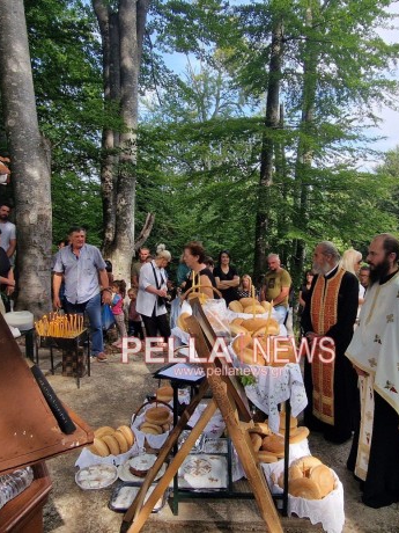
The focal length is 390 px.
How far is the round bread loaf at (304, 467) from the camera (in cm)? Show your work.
Endpoints: (289, 466), (324, 465)
Actual size ≈ 26.2 cm
Size in pixels = √((324 - 289)² + (466 - 465)²) = 35 px
Depth = focal length × actual size / size in pixels = 390 × 26.2 / 35 = 291.9 cm
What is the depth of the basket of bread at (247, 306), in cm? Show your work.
Endpoints: (228, 303), (272, 309)
Actual size ≈ 34.6 cm
Size in pixels = √((272 - 228)² + (309 - 303)²) = 44 px
Depth = focal length × actual size / size in pixels = 390 × 34.6 / 44 = 306.7 cm
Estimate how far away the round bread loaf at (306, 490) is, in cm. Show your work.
Endpoints: (288, 484), (329, 492)
Actual size ≈ 29.2 cm
Size in pixels = √((329 - 288)² + (492 - 484)²) = 42 px
Depth = focal length × actual size / size in pixels = 390 × 29.2 / 42 = 271.1 cm
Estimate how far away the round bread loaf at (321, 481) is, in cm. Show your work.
Endpoints: (323, 464), (323, 498)
Actual size ≈ 24.0 cm
Size in pixels = 498 - 464 = 34 px
Depth = focal length × actual size / size in pixels = 390 × 24.0 / 34 = 275.3 cm
